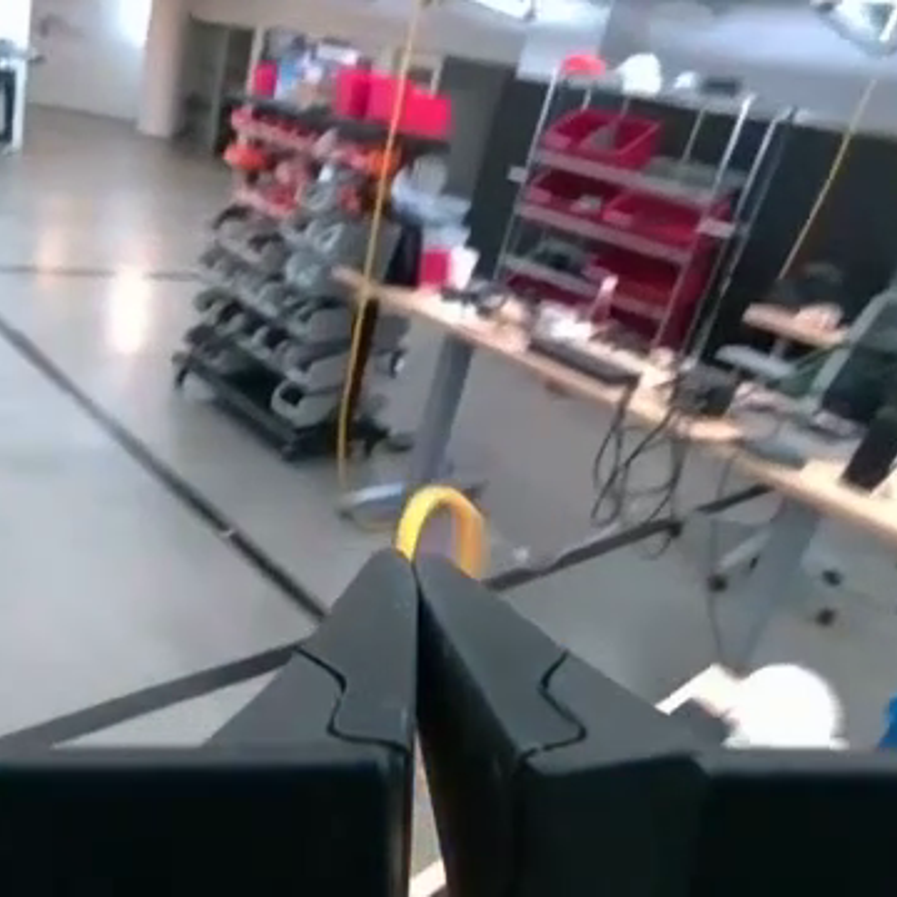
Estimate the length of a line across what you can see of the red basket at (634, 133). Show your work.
True size ≈ 61.6 cm
Edge pixels: (551, 126), (656, 147)
Size in the image = √((656 − 551)² + (147 − 126)²) = 107 px
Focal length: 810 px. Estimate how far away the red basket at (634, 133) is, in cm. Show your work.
Depth = focal length × true size / size in the image = 810 × 61.6 / 107 = 466.3 cm
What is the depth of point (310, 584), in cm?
232.7
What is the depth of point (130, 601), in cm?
209.6
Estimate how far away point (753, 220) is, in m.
4.352
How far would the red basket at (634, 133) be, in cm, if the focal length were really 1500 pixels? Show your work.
Depth = focal length × true size / size in the image = 1500 × 61.6 / 107 = 863.6 cm
